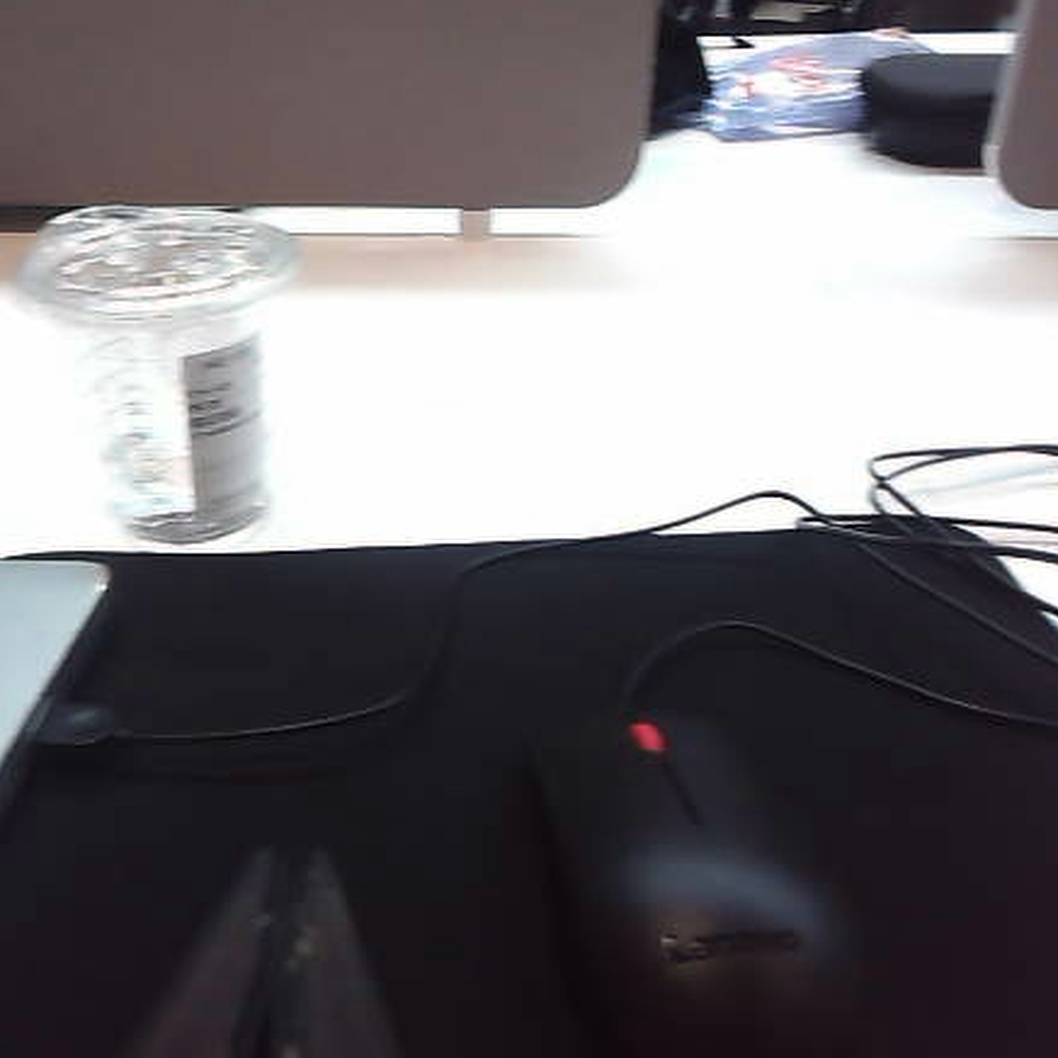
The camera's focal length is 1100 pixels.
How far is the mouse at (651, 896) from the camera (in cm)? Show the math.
Physical size ~ 5.5 cm
Endpoints: (559, 909), (811, 874)
Size in pixels = sqrt((811 - 559)**2 + (909 - 874)**2) = 254 px
Distance from the camera = focal length * physical size / size in pixels = 1100 * 5.5 / 254 = 23.8 cm
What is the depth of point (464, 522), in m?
0.415
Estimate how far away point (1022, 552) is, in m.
0.380
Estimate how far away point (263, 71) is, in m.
0.648
